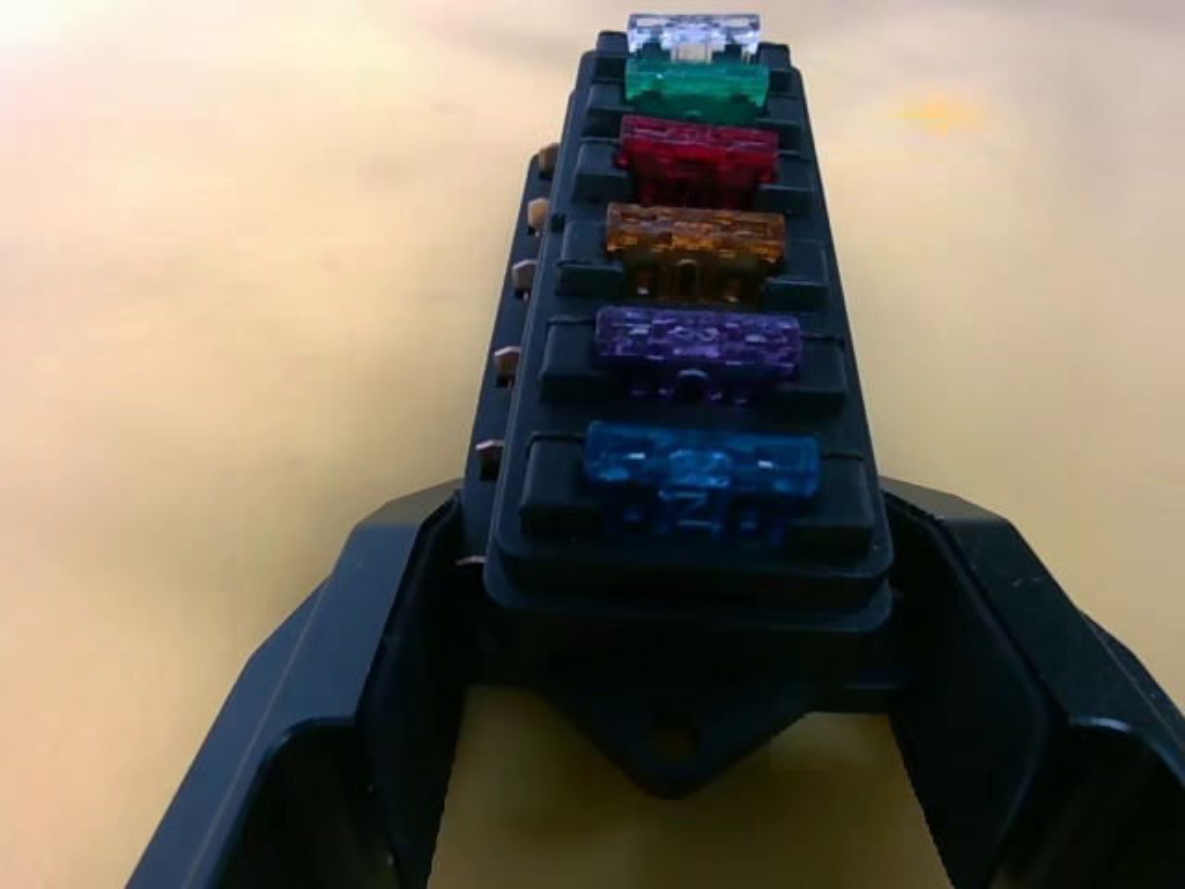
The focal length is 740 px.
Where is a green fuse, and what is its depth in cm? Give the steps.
Location: (723, 91)
Opposite edges: (627, 88), (766, 95)
Apparent size = sqrt((766 - 627)**2 + (95 - 88)**2) = 139 px
Physical size ~ 2.2 cm
Distance = focal length * physical size / apparent size = 740 * 2.2 / 139 = 11.7 cm
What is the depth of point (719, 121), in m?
0.12
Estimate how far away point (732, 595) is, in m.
0.07
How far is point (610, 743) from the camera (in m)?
0.07
